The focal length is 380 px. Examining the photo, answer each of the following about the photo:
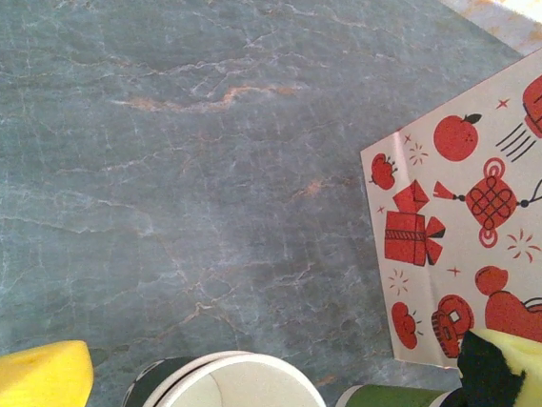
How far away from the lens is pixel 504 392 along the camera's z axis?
0.250 feet

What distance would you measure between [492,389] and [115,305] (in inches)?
9.09

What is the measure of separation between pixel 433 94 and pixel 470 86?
0.301 feet

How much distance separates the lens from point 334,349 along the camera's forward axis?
12.75 inches

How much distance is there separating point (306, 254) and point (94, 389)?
0.621ft

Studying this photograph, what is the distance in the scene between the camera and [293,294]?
318 mm

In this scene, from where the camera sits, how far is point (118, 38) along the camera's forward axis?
11.75 inches

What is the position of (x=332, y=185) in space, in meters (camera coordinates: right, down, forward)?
(0.061, -0.018, 0.368)

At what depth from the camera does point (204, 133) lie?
12.37 inches

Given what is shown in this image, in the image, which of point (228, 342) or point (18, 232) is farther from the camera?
point (228, 342)

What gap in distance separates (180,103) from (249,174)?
0.082 m

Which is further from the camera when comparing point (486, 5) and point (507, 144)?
point (486, 5)

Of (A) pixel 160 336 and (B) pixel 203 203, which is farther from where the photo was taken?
(B) pixel 203 203

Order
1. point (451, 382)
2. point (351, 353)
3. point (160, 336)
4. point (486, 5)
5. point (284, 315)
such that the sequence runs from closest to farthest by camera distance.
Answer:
point (160, 336) < point (284, 315) < point (351, 353) < point (451, 382) < point (486, 5)

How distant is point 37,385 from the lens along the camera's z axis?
7.4 cm

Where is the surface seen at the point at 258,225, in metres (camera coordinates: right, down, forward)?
(-0.010, 0.019, 0.317)

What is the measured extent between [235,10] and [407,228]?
0.263m

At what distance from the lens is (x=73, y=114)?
26.7cm

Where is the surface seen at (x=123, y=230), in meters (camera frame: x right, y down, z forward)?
(-0.105, 0.019, 0.265)

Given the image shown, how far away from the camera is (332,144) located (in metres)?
0.381

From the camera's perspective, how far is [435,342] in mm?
313

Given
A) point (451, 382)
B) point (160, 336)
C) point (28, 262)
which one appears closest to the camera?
point (28, 262)

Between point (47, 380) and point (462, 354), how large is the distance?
96mm
